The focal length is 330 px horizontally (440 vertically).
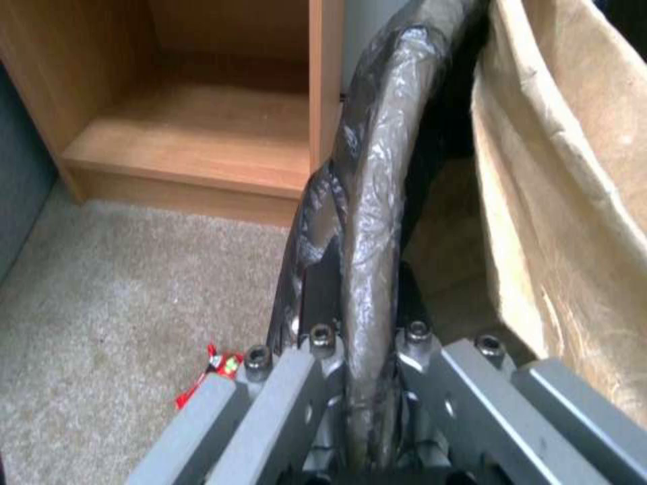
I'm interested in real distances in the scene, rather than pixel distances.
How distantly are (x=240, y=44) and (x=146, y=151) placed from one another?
10.30 inches

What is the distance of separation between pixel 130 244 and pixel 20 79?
188 millimetres

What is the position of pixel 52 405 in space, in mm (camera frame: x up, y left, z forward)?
(-134, 296, 357)

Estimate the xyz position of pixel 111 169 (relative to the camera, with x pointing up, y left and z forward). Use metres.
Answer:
(0.076, 0.290, 0.450)

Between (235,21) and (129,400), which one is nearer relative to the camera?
(129,400)

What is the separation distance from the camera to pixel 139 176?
45.4 cm

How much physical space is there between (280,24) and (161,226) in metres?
0.34

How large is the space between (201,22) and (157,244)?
0.33 m

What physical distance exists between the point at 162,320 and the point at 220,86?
31.6cm

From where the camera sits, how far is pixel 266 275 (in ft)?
1.51

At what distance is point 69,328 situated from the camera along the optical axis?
0.41 m

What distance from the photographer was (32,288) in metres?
0.42

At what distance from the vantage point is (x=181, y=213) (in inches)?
20.21

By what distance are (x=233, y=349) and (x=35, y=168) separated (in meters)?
0.35

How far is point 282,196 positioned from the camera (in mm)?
456

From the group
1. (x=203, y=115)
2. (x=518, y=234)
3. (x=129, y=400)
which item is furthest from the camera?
(x=203, y=115)

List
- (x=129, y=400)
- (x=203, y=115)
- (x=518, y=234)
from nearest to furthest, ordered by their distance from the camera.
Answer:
(x=518, y=234)
(x=129, y=400)
(x=203, y=115)

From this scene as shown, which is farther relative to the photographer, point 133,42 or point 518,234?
point 133,42

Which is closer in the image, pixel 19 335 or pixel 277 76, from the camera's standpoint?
pixel 19 335

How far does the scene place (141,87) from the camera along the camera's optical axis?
55.0cm

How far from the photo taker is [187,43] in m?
0.62

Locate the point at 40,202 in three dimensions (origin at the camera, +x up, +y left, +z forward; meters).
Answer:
(0.044, 0.405, 0.469)

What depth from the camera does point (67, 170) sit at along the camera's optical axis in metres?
0.46
